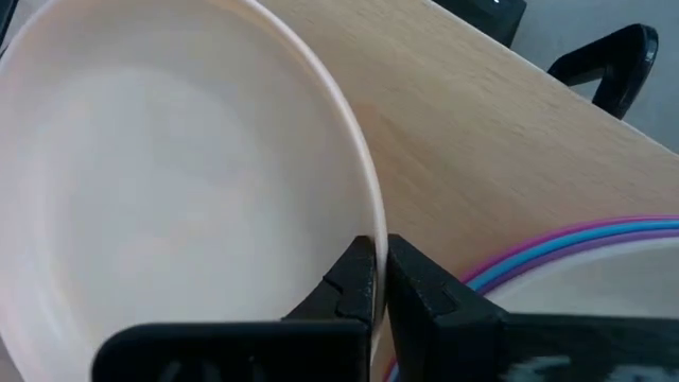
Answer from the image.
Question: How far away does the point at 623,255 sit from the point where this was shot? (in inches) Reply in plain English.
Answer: The z-distance from the camera to the point at 623,255 is 4.9 inches.

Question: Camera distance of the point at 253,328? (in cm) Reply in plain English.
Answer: The point at 253,328 sits 3.5 centimetres from the camera.

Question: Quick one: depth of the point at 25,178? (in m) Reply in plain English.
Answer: The estimated depth of the point at 25,178 from the camera is 0.150 metres.

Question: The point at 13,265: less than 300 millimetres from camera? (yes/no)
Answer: yes

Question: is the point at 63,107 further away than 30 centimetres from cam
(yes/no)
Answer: no

